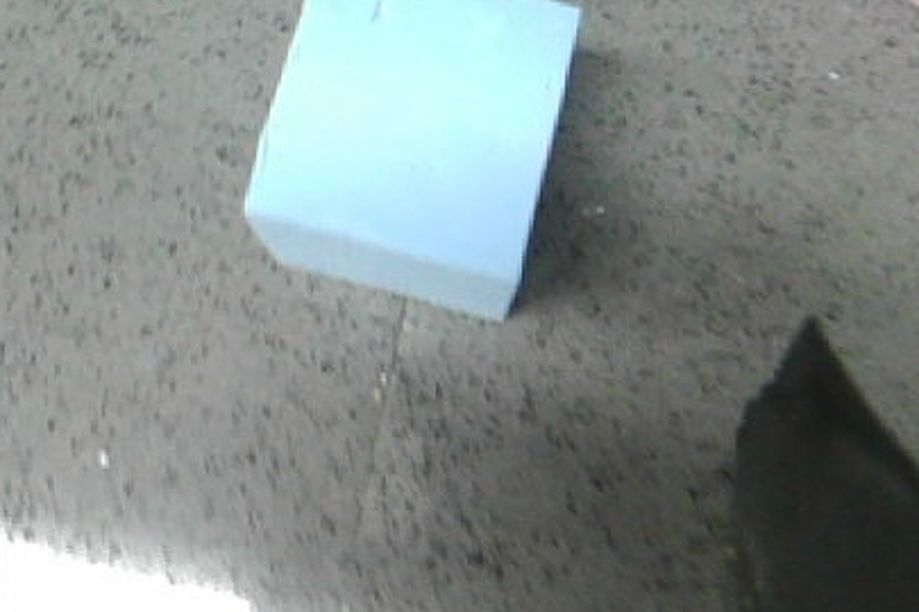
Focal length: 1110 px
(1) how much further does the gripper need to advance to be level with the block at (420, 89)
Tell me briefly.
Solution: 13 cm ahead.
